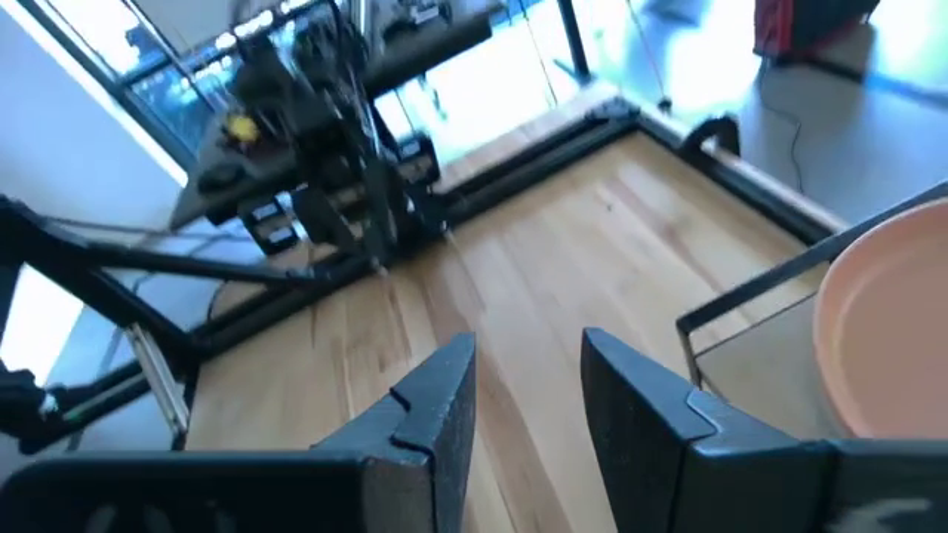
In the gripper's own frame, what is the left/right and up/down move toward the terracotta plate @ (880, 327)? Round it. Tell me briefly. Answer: You'd move 7 inches right and 2 inches down.
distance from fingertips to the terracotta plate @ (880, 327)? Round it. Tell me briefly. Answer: The terracotta plate @ (880, 327) lies roughly 9 inches from the fingertips.
